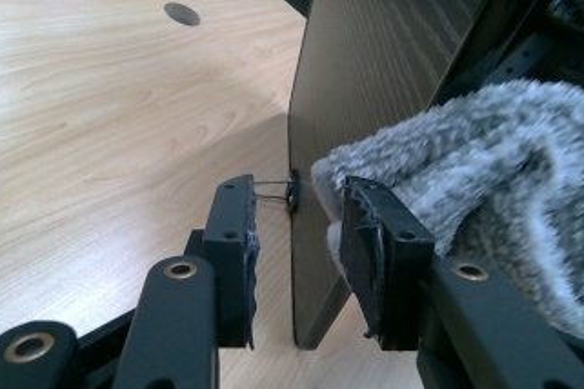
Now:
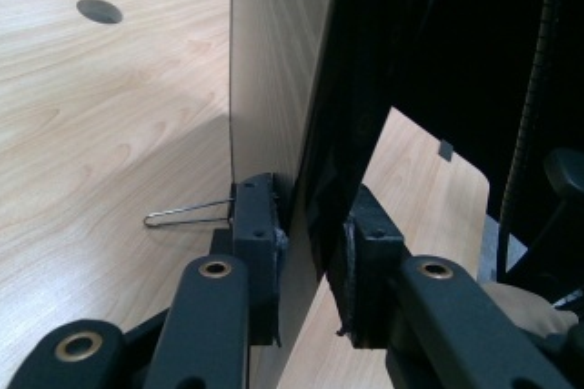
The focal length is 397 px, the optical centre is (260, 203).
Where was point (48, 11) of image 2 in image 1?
[141, 11]
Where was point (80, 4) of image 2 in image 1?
[167, 7]
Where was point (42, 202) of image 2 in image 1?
[140, 163]
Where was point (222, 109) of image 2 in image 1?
[282, 108]
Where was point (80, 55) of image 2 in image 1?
[167, 49]
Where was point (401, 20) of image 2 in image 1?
moved
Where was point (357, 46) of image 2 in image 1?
moved
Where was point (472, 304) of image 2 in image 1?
on the gripper
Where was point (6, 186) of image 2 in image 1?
[113, 146]
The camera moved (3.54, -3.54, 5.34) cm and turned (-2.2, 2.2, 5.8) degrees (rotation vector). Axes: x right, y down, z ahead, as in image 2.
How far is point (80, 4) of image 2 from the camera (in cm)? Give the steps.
Match in image 1: (167, 7)
Lens distortion: small
With the camera's turn undone = (167, 7) rotated by (2.2, -2.2, -5.8) degrees = (128, -3)
Disparity in x = 128 - 80 = 48 px
Pixels from centre = 128 - 260 = -132 px
Depth = (focal length * move right - pixels from centre * move ahead) / disparity = (397 * 3.54 - (-132) * 5.34) / 48 = (1405.38 - (-704.88)) / 48 = 2110.26 / 48 = 44.0 cm
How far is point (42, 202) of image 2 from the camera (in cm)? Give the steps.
Match in image 1: (140, 163)
Lens distortion: small
With the camera's turn undone = (140, 163) rotated by (2.2, -2.2, -5.8) degrees = (118, 160)
Disparity in x = 118 - 42 = 76 px
Pixels from centre = 118 - 260 = -142 px
Depth = (focal length * move right - pixels from centre * move ahead) / disparity = (397 * 3.54 - (-142) * 5.34) / 76 = (1405.38 - (-758.28)) / 76 = 2163.66 / 76 = 28.5 cm
